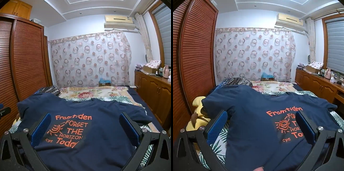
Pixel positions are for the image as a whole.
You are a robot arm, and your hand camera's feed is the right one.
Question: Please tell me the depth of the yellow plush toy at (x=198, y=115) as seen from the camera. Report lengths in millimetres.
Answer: 349 millimetres.

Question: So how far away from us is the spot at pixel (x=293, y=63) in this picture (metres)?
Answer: 2.134 metres.

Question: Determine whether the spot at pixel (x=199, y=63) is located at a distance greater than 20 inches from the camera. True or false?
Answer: True.

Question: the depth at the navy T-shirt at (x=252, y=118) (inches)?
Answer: 11.2 inches.

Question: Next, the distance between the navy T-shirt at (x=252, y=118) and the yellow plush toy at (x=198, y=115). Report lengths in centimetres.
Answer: 33.4 centimetres.

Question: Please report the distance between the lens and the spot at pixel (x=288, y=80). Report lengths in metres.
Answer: 2.256 metres.

